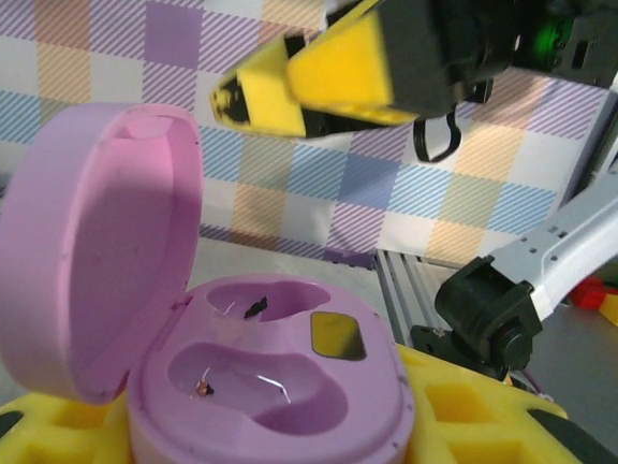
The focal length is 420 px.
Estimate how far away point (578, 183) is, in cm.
68.2
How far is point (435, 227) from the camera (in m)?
0.733
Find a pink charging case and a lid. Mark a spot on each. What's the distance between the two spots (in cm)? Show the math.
Pink charging case: pixel (230, 380), depth ≈ 6.3 cm
Lid: pixel (97, 233), depth ≈ 6.3 cm
Offset across the image ≈ 3.0 cm
Depth offset = 6.3 - 6.3 = 0.0 cm
Distance = √(offset across the image² + depth offset²) = √(3.0² + 0.0²) = 3.0 cm
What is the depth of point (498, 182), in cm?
69.4
